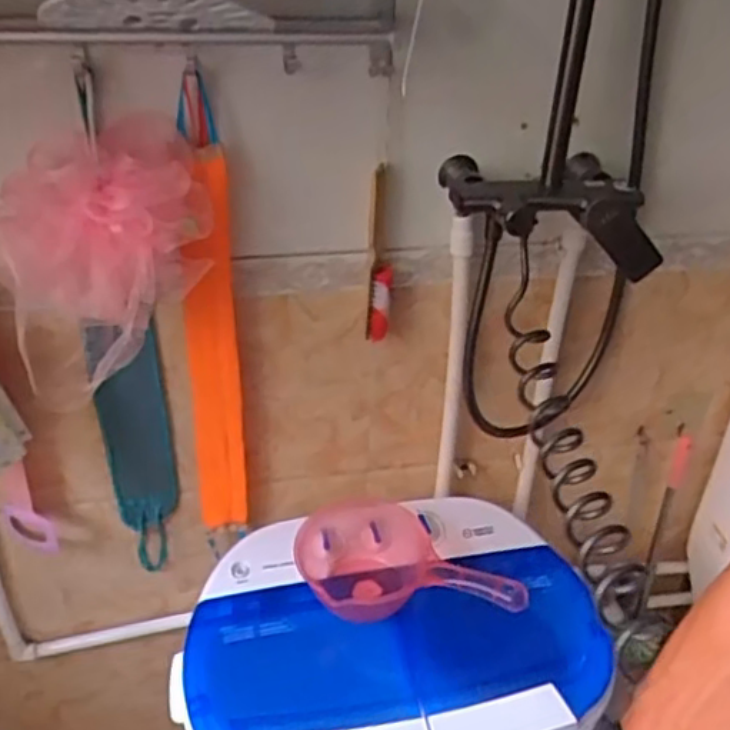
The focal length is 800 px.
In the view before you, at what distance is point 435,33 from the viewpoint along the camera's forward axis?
71.6 centimetres

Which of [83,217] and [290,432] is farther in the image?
[290,432]

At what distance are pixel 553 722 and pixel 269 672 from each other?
30.5 cm

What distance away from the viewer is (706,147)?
879 millimetres

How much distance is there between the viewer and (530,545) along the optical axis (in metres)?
1.03

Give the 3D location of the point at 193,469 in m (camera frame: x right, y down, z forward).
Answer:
(-0.217, 0.132, 1.017)

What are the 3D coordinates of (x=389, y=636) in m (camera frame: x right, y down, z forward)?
(0.028, 0.312, 0.923)

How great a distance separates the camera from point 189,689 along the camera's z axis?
0.84 metres

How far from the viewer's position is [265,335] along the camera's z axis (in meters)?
0.91

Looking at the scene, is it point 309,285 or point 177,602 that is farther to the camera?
point 177,602

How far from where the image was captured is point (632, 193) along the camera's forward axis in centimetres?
83.9

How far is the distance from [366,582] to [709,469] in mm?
590

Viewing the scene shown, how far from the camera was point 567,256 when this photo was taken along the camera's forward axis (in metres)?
0.92

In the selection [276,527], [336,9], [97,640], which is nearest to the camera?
[336,9]

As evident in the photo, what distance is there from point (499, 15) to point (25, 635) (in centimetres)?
97.9

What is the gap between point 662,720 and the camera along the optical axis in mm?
402

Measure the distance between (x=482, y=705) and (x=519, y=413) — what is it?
34.9cm

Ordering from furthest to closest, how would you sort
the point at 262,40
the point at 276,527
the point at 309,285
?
the point at 276,527
the point at 309,285
the point at 262,40

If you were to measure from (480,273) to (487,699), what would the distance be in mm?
466

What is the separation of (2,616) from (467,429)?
2.184ft

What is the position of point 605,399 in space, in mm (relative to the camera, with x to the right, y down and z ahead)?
(329, 47, 1099)

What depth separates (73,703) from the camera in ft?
3.91

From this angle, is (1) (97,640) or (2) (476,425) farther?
(1) (97,640)
